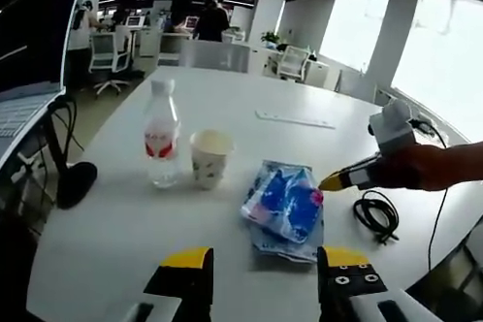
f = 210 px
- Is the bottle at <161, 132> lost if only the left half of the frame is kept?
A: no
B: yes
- A
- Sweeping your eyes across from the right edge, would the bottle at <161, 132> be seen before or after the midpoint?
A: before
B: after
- B
